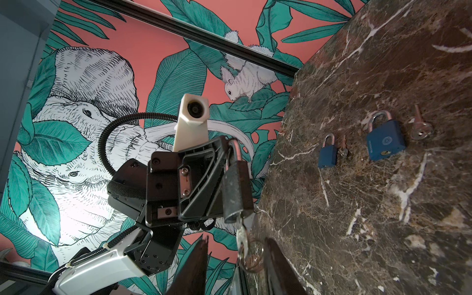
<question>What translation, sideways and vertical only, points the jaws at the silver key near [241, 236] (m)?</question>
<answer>Right: 0.005 metres / up: 0.009 metres</answer>
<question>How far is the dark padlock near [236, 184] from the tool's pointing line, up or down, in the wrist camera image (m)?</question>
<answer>Up: 0.031 metres</answer>
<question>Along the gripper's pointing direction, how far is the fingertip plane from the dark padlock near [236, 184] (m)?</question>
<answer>About 0.015 metres</answer>
